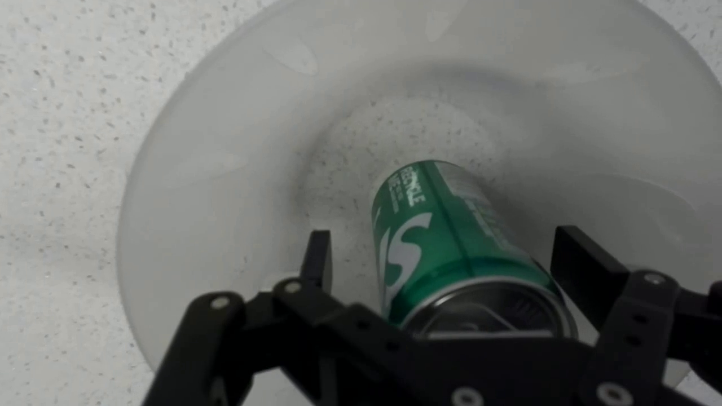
**Question:** Where in the image can you see a bowl?
**Answer:** 186,225

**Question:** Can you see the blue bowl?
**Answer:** nope

